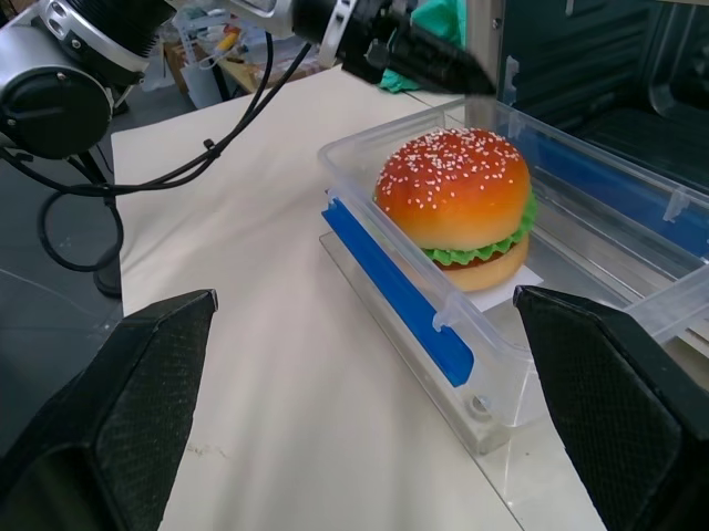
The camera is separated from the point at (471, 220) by 23 centimeters.
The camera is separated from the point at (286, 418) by 25 centimeters.
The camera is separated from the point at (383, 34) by 27 centimeters.
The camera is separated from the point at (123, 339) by 7 centimeters.
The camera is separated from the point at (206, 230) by 41 centimeters.
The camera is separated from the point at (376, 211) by 24 centimeters.
